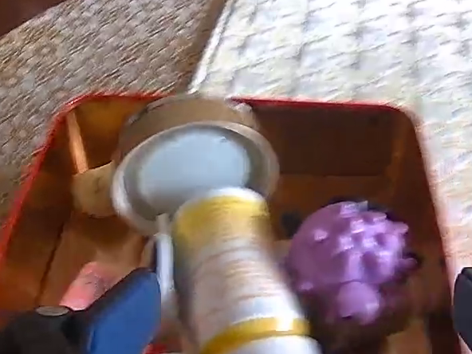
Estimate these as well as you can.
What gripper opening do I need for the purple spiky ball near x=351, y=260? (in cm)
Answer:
The purple spiky ball near x=351, y=260: about 4 cm.
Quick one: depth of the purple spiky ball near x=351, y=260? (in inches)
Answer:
Around 9 in.
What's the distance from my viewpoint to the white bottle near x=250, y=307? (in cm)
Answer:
That's 22 cm.
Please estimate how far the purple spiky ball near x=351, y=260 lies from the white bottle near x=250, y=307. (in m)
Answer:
approx 0.04 m
